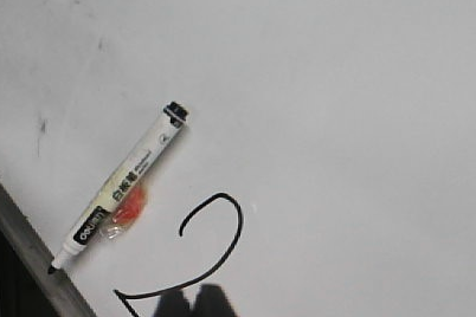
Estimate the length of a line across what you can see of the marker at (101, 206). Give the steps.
Actual span ≈ 13.7 cm
Endpoints: (49, 272), (181, 107)
Span in the image = √((181 − 49)² + (272 − 107)²) = 211 px
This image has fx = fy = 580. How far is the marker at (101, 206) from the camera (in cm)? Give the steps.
Distance = focal length × actual span / span in the image = 580 × 13.7 / 211 = 37.7 cm
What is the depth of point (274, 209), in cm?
32.5
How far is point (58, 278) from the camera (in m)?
0.394
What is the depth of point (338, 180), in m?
0.309
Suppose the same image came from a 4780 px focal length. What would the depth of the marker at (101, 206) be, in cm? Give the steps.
Distance = focal length × actual span / span in the image = 4780 × 13.7 / 211 = 310.4 cm
